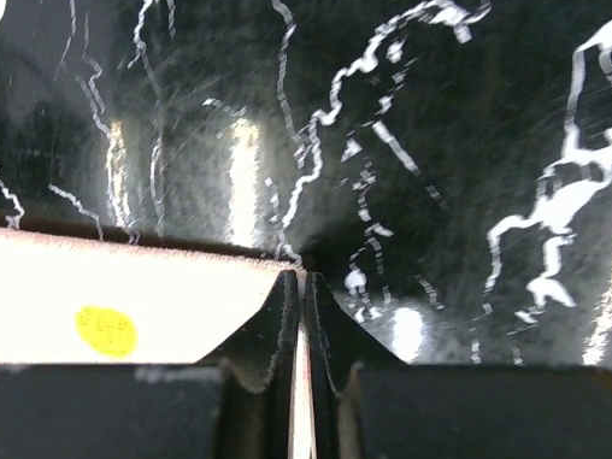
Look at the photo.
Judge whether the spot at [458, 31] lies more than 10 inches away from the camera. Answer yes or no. no
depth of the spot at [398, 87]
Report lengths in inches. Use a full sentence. The spot at [398, 87] appears at a camera distance of 5.1 inches.
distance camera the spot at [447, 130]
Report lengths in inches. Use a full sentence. The spot at [447, 130] is at a depth of 5.1 inches.
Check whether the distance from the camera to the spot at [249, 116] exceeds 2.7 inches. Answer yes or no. yes
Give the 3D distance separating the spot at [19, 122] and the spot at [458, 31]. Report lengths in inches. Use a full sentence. A straight line from the spot at [19, 122] to the spot at [458, 31] would be 5.7 inches long.
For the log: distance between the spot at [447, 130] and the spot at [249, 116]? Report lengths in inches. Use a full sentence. The distance of the spot at [447, 130] from the spot at [249, 116] is about 2.3 inches.
